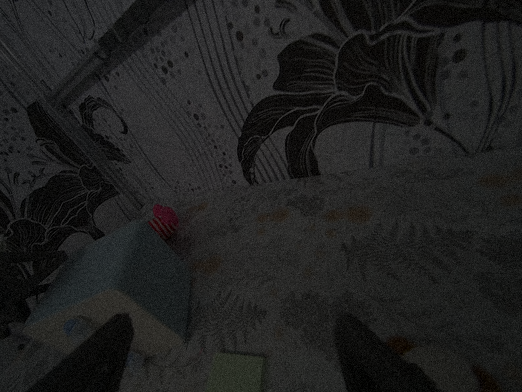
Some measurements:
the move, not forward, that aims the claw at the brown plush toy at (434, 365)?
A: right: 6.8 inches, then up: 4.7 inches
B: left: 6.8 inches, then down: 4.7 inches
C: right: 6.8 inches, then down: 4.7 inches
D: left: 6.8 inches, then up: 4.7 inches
C
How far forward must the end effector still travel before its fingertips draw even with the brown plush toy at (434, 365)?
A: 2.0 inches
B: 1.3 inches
A
